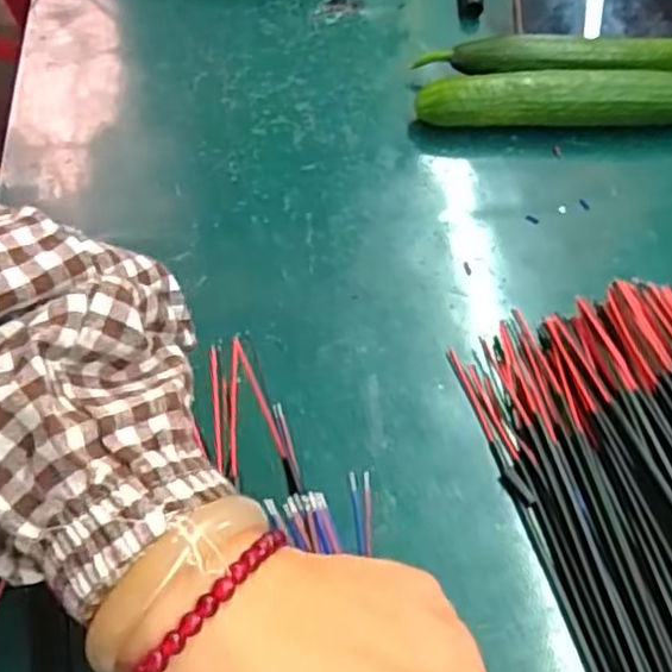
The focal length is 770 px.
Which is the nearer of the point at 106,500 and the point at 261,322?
the point at 106,500

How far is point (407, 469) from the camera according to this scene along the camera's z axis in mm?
339

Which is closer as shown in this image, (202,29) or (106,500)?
(106,500)

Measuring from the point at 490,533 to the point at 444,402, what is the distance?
61mm

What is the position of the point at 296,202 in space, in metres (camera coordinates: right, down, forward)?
(-0.021, -0.072, 0.411)

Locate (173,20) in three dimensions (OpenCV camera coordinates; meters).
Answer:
(-0.104, -0.201, 0.483)

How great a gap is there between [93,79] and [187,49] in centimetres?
5.9

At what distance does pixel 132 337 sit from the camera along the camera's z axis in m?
0.25

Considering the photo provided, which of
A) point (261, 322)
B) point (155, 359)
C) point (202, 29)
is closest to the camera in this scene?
point (155, 359)

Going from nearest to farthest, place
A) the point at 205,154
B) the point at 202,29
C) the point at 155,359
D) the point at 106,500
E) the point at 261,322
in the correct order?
the point at 106,500 → the point at 155,359 → the point at 261,322 → the point at 205,154 → the point at 202,29

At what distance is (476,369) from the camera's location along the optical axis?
0.36 meters

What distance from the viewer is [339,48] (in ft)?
1.57

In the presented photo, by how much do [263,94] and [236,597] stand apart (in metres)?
0.32

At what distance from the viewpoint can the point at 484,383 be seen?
1.181 feet

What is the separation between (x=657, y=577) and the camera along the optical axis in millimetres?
313

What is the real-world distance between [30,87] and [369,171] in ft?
0.67

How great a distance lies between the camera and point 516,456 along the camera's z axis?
0.34 metres

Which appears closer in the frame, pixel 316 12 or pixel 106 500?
pixel 106 500

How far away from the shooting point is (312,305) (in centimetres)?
37.9

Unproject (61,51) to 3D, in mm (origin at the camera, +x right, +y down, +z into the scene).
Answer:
(-167, -173, 464)

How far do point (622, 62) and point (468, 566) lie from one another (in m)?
0.31

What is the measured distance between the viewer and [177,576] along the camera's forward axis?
0.21 metres

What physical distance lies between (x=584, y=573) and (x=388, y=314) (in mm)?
143
